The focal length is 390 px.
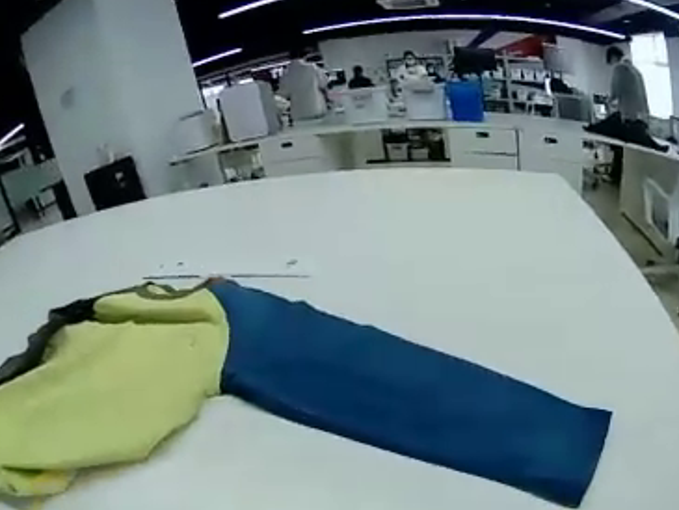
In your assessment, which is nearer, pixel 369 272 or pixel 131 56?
pixel 369 272

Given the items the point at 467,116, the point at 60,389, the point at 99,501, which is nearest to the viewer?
the point at 99,501

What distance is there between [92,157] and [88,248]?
250.6 cm

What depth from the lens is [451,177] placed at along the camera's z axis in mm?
867

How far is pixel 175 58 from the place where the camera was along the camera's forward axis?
306.4 cm

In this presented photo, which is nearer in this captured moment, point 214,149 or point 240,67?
point 214,149

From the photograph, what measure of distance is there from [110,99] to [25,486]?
10.195 feet

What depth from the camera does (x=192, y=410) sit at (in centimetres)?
27.9

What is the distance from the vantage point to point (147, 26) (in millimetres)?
2733

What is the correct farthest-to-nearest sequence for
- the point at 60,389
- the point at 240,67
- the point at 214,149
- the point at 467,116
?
1. the point at 240,67
2. the point at 214,149
3. the point at 467,116
4. the point at 60,389

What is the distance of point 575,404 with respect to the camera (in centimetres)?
24.9

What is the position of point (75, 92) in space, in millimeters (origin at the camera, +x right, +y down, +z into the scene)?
(-2034, -1521, 2538)

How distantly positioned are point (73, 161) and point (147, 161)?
2.692 feet

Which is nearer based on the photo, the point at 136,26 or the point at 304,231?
the point at 304,231

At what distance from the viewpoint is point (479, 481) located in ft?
0.670

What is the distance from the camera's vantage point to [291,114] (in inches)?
129.46

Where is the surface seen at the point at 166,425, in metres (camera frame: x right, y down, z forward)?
(-0.132, 0.129, 0.259)

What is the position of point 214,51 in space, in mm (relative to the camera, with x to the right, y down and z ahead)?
(-1728, -3348, 5426)

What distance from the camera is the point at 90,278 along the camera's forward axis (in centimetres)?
62.4

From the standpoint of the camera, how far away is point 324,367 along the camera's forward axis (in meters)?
0.316

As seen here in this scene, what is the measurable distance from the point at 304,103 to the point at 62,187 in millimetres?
2348

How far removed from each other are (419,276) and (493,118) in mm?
2218

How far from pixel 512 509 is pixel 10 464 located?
37.2 cm
